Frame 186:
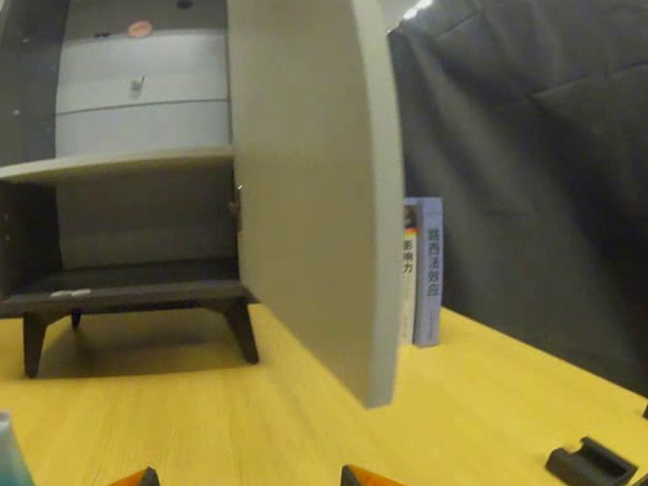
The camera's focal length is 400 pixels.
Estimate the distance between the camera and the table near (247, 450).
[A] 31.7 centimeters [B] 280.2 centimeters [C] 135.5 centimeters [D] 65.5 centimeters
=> A
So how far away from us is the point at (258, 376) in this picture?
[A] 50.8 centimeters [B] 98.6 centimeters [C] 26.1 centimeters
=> A
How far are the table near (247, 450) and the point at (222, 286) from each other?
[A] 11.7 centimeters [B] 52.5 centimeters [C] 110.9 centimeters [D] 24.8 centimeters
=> D
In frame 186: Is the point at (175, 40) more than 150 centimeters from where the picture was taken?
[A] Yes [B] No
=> B
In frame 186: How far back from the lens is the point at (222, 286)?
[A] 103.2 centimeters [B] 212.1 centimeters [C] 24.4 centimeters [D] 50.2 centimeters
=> D
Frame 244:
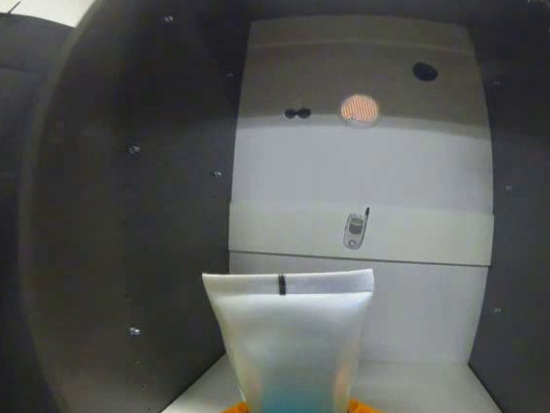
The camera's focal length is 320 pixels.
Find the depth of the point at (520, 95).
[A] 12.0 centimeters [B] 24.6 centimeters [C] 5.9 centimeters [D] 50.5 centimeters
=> B
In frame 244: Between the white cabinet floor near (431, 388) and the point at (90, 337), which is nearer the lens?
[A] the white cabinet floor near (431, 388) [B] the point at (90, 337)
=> B
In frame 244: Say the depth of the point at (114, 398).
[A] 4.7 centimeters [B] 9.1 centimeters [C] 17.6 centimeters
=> C
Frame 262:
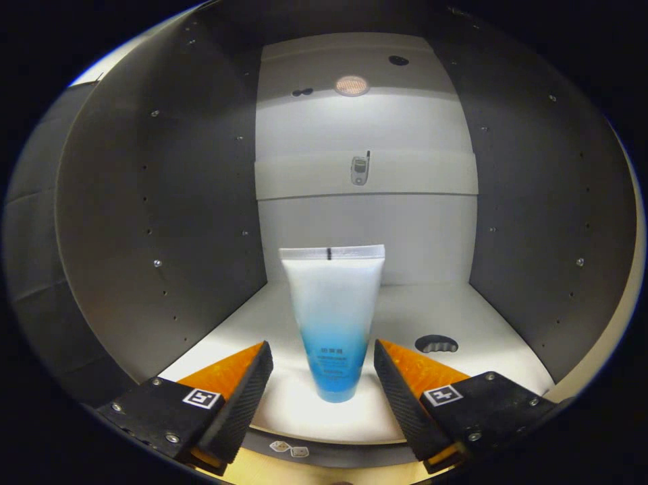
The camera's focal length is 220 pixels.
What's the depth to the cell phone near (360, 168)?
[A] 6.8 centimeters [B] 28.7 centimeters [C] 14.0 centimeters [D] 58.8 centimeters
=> B
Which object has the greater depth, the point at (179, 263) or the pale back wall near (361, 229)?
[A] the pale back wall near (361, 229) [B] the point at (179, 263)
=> A
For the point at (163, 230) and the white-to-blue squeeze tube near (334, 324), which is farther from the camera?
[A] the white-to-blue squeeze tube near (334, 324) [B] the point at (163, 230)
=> B
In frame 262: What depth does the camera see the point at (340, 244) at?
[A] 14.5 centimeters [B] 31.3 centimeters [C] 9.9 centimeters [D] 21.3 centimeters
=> B
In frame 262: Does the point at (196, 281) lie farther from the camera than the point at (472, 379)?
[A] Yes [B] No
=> A
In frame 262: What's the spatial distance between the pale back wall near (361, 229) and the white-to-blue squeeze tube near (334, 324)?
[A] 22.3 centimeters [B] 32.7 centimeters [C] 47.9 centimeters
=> A
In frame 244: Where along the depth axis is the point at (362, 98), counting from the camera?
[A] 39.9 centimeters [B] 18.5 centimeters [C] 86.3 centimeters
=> A
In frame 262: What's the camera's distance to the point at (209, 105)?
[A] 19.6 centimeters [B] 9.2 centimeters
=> A
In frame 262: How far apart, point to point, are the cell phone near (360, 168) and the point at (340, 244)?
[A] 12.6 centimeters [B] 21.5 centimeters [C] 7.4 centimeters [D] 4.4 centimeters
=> A
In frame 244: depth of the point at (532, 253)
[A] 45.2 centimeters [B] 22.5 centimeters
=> B
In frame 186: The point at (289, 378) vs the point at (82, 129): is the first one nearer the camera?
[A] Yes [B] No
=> A
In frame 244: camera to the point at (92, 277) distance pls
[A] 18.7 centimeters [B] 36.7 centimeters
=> A
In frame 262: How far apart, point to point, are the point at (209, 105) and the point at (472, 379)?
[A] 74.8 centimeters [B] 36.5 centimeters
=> B
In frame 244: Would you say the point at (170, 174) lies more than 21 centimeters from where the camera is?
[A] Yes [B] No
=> A
